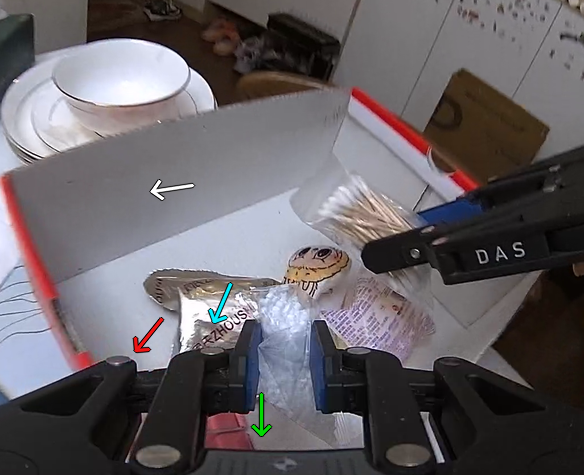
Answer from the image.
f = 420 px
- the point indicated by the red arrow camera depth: 255 mm
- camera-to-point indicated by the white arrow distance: 276 mm
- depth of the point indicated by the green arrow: 242 mm
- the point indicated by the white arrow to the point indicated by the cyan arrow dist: 99 mm
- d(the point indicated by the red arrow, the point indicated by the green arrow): 95 mm
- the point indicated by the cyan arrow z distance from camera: 244 mm
